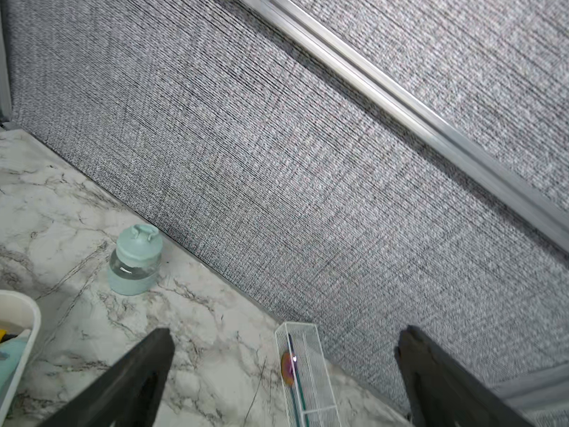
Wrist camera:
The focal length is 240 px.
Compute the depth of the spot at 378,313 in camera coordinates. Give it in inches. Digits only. 20.1
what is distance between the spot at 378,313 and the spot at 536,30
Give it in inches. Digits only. 18.4
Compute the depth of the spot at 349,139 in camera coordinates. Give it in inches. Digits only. 14.8
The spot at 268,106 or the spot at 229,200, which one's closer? spot at 268,106
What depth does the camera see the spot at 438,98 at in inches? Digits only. 11.9
